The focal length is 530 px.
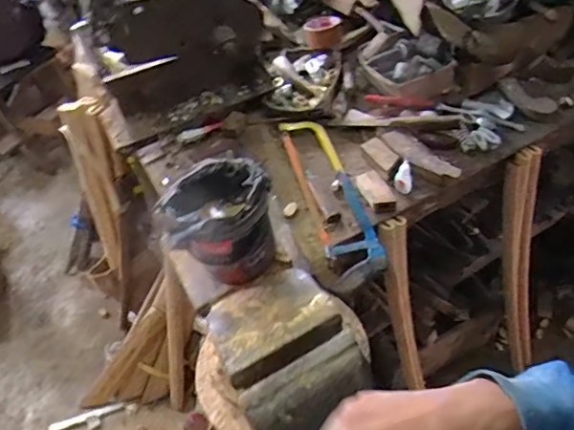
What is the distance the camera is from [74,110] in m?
1.295

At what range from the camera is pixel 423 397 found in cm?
33.6

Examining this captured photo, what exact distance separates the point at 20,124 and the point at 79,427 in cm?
139.8

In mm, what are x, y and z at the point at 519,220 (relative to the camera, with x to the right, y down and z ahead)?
(571, 13, 1258)

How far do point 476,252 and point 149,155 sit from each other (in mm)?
928

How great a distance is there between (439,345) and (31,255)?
59.13 inches

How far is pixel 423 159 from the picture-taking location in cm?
105.9

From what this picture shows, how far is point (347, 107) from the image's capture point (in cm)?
124.2

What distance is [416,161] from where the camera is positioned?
1.062 metres

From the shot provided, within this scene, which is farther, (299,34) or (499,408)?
(299,34)

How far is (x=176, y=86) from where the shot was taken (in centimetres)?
122.0

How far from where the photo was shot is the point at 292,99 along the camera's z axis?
1.215 meters

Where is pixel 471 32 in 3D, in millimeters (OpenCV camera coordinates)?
(450, -448, 1260)

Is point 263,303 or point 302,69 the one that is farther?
point 302,69

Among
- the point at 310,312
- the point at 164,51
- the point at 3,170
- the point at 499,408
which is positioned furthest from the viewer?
the point at 3,170

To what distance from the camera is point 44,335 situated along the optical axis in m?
1.835

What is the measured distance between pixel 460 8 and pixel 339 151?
0.472 metres

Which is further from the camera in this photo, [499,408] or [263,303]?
[263,303]

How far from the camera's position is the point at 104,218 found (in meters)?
1.511

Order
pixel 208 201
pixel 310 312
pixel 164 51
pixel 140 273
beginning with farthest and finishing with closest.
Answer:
pixel 140 273, pixel 164 51, pixel 208 201, pixel 310 312

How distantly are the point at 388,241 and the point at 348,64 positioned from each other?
50.5 centimetres

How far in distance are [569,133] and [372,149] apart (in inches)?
21.63

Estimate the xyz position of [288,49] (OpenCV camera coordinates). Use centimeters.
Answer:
(0.5, -41.7, 133.6)
